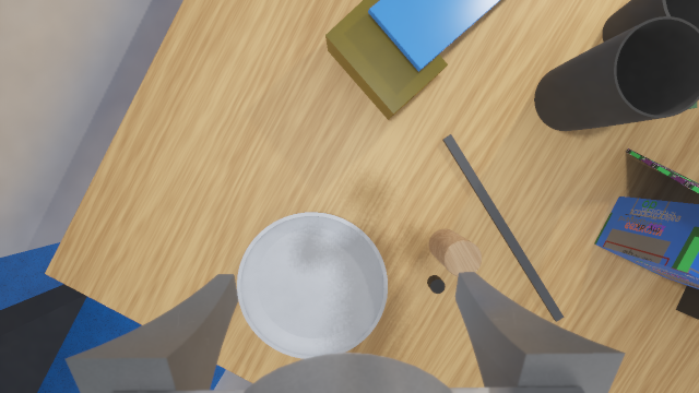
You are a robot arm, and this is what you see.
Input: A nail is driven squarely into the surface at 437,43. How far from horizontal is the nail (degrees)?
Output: 77
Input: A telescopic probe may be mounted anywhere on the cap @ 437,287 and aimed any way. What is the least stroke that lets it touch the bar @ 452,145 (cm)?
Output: 8.9
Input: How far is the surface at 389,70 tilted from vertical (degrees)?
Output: 90
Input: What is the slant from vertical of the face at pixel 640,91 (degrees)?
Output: 1
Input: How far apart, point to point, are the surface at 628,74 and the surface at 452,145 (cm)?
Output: 18.5
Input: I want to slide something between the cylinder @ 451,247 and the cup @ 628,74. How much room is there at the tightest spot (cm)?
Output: 16.2
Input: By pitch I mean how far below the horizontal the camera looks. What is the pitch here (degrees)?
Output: 85
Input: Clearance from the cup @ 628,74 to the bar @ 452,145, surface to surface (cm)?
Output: 9.7
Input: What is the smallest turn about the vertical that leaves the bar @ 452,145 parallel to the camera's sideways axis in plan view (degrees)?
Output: 57
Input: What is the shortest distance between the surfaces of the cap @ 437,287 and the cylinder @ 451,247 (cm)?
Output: 2.0
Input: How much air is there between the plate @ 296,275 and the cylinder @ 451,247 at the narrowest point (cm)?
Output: 5.7
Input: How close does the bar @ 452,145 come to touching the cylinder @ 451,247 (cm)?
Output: 4.4
